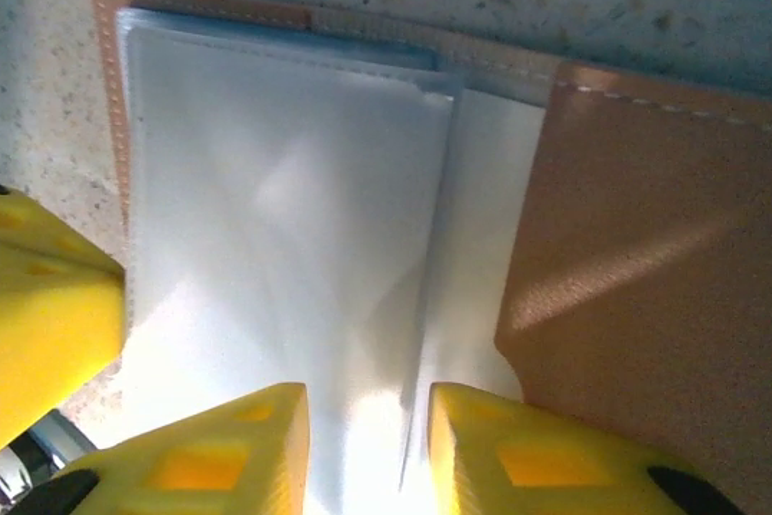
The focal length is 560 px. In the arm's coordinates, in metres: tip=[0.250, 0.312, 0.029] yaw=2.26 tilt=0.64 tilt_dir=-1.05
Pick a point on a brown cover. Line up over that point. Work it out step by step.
Brown cover: at (659, 322)
Spot straight below the gripper: (390, 388)
Offset right in the picture ≈ 0.037 m
Offset up in the picture ≈ 0.025 m
Picture right, in the arm's axes = (cos(yaw), sin(yaw)) = (cos(2.26), sin(2.26)) = (-0.636, 0.772)
Picture up, in the arm's axes = (-sin(yaw), cos(yaw)) = (-0.772, -0.636)
Move = offset right · picture right + offset up · picture up = 0.037 · (-0.636, 0.772) + 0.025 · (-0.772, -0.636) = (-0.043, 0.013) m
New position = tip + move = (0.250, 0.312) + (-0.043, 0.013) = (0.207, 0.325) m
Length of the move = √((-0.043)² + 0.013²) = 0.045 m
Lined up to begin with (within 0.02 m)? 0.045 ≥ 0.02, so no
